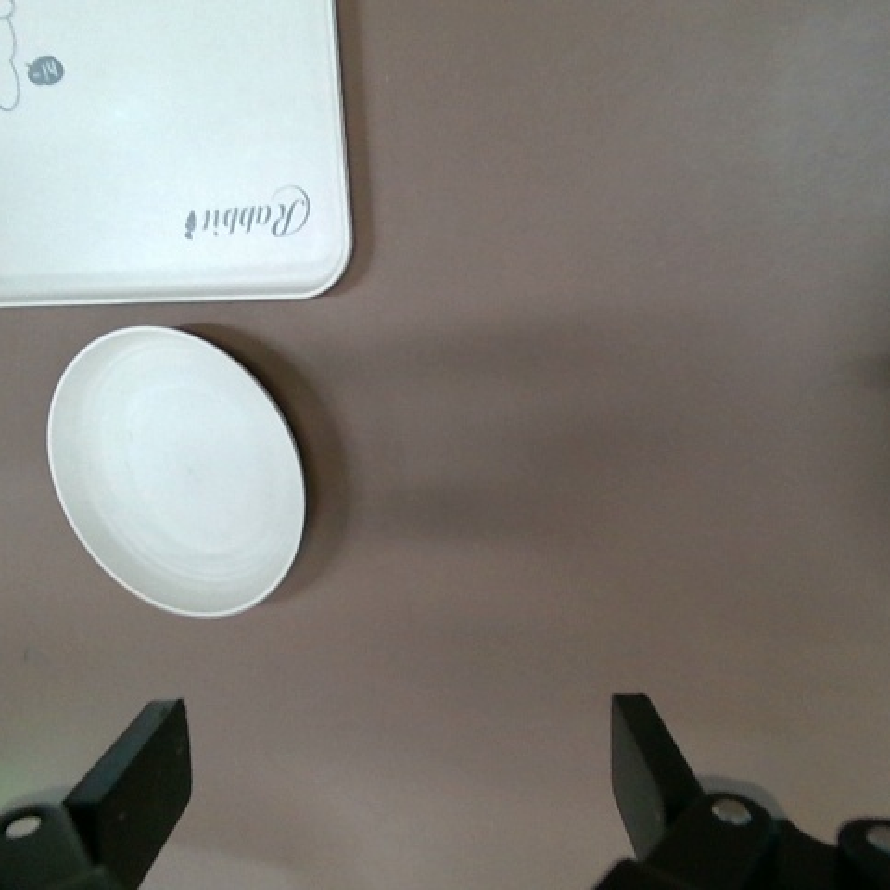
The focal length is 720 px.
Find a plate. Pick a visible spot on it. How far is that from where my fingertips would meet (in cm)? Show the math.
Where the fingertips would meet: pixel (400, 709), depth ≈ 16.4 cm
Plate: pixel (173, 455), depth ≈ 48.6 cm
Forward = object depth - fingertip depth = 48.6 - 16.4 = 32.2 cm
Right of the fingertips ≈ -17.5 cm
Down from the fingertips ≈ -5.5 cm
Straight-line distance = √(forward² + right² + down²) = √(32.2² + (-17.5)² + (-5.5)²) = 37.1 cm
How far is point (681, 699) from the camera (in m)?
0.418
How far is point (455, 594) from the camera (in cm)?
44.7
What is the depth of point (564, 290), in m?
0.375
